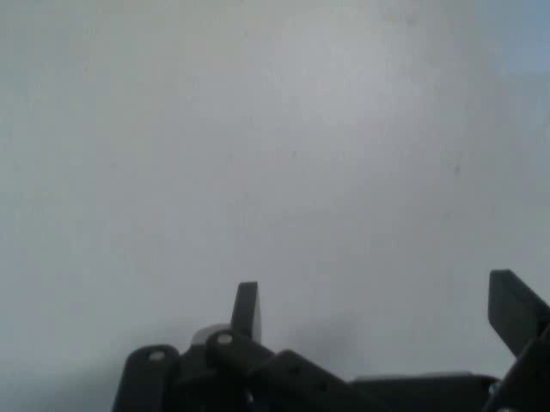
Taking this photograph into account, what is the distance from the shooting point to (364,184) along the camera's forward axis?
28.1 centimetres

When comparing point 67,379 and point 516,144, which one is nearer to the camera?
point 67,379

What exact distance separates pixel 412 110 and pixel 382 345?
12.9 cm

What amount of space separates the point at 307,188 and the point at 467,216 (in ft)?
0.30

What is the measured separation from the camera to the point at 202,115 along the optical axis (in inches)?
10.48

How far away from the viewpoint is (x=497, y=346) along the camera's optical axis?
29.4cm

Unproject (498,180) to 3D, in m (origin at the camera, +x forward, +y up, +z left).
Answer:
(0.294, 0.014, -0.125)

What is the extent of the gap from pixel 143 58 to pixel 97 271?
10.9 cm

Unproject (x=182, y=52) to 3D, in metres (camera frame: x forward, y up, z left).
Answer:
(0.264, 0.077, 0.047)

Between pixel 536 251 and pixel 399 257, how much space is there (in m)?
0.08

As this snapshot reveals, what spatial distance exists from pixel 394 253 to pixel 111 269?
14.8 cm

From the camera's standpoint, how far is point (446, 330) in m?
0.29

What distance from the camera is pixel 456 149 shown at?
0.949 ft

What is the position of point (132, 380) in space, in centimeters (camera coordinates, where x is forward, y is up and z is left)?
(11.1, -3.7, 3.0)

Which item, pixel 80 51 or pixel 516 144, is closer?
pixel 80 51

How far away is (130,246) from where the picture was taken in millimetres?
261

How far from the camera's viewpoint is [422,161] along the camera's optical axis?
286mm

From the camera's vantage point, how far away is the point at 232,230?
0.27 m

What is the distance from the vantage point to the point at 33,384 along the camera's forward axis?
254 mm

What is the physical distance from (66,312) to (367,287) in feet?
0.51
